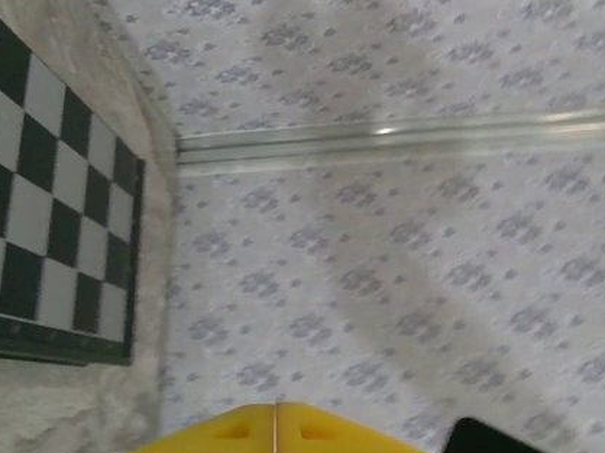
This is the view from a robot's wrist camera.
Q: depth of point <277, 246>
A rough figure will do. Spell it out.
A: seventy-five centimetres
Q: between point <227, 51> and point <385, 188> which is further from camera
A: point <385, 188>
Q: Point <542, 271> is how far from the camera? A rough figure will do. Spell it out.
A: seventy centimetres
